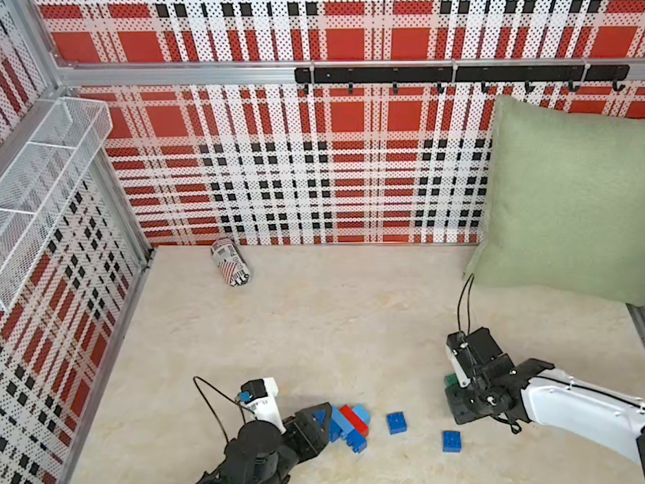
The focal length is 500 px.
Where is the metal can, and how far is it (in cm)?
(227, 255), 118.5 cm
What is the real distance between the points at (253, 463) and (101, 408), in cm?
49.8
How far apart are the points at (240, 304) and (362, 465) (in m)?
0.46
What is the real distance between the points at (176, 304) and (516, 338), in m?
0.76
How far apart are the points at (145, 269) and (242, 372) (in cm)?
42.7
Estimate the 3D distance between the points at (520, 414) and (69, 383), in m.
0.84
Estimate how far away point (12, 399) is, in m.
0.81
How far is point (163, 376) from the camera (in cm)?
101.9
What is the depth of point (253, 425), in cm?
66.6
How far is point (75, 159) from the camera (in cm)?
80.0
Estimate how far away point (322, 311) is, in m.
1.13
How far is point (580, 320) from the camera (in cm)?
110.1
